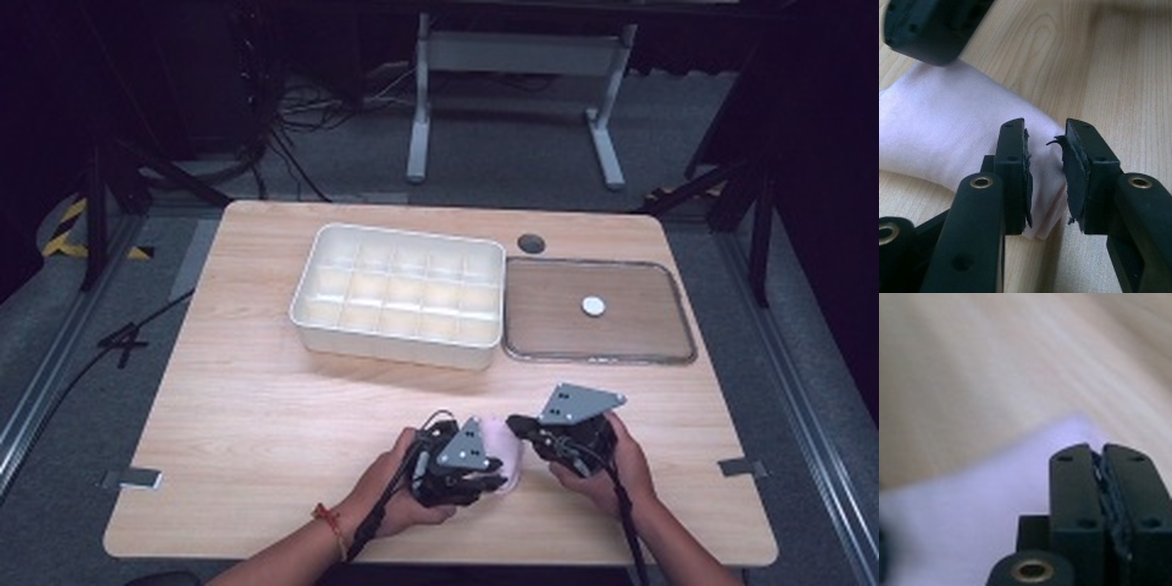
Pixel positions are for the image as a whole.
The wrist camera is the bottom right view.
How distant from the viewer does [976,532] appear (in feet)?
0.48

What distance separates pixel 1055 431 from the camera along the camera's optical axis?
0.554ft

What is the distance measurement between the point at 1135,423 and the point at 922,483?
7.2 centimetres

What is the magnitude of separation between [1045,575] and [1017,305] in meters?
0.15

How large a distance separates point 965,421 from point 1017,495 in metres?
0.03

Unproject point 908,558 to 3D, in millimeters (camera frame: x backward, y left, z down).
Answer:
(-142, 32, 33)

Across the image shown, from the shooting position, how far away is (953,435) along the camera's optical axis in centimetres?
16.6

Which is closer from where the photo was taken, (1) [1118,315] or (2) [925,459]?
(2) [925,459]

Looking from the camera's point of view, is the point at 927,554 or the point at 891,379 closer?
the point at 927,554

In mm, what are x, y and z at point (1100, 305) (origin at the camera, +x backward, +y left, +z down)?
(-204, -30, -53)

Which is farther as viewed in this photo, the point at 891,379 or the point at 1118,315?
the point at 1118,315

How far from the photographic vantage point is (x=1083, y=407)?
0.17 m

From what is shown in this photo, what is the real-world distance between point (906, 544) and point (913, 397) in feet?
0.17

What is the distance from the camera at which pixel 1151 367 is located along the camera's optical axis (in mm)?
187

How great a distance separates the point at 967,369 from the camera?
18.2cm

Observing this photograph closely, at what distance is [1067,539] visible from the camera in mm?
69

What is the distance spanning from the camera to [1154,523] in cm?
7.0
